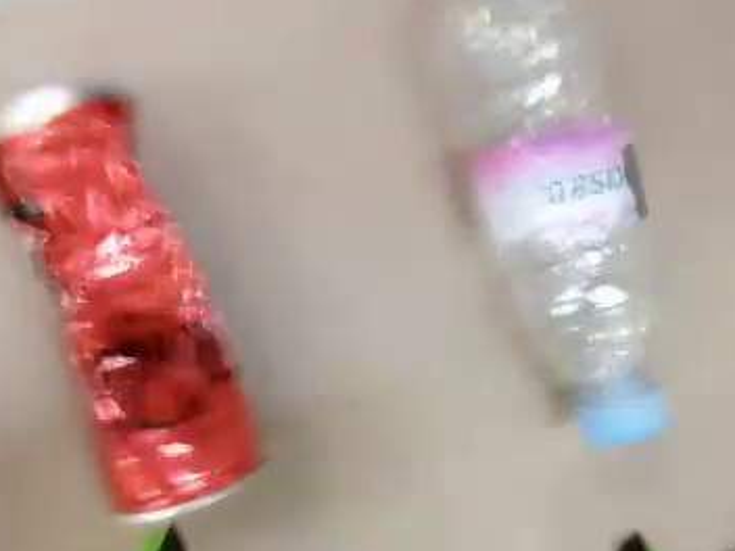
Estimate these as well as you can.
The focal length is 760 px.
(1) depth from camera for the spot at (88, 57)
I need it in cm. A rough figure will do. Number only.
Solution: 25
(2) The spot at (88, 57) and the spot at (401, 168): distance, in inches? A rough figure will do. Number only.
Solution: 5
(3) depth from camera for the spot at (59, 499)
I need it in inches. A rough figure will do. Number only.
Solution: 10
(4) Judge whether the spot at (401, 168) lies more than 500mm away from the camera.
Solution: No
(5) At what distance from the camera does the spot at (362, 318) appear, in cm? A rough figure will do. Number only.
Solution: 27
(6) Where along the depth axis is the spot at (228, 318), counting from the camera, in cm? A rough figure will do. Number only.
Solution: 26
